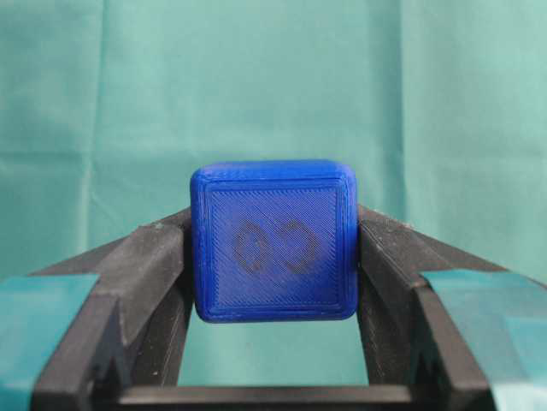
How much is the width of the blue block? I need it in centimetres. 4.3 cm
